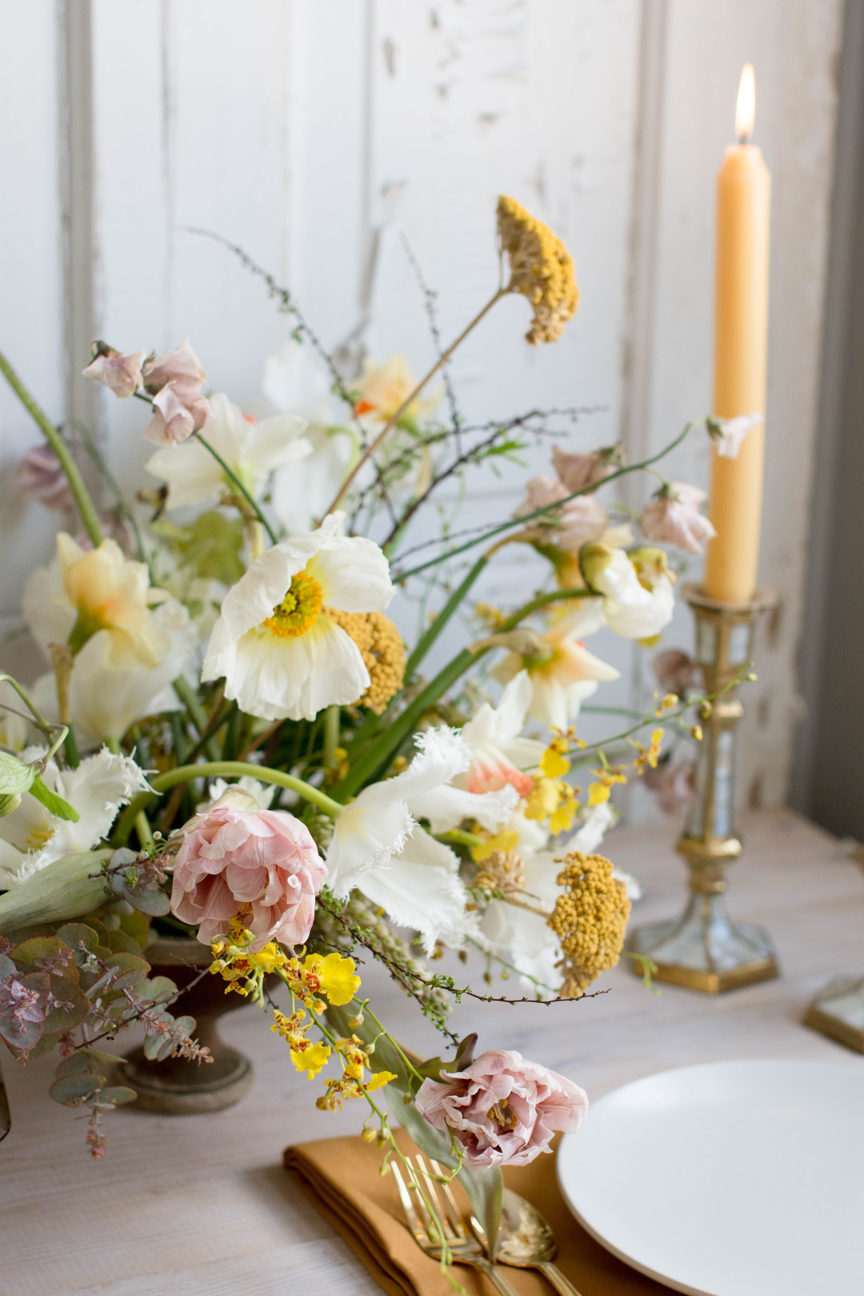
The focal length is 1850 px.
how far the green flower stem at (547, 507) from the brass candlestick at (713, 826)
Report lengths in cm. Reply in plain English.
About 20.5 cm apart.
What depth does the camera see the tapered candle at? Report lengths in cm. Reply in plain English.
Roughly 80.6 cm.
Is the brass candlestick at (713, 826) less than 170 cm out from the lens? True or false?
True.
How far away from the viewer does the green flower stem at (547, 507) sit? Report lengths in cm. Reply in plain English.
Approximately 74.6 cm.
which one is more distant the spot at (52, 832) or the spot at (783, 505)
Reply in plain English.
The spot at (783, 505) is further away.
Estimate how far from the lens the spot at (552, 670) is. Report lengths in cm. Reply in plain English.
Roughly 75.7 cm.
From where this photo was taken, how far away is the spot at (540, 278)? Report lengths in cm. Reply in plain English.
I'd estimate 70.1 cm.
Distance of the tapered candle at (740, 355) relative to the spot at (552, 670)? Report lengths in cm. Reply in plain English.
That's roughly 16.8 cm.
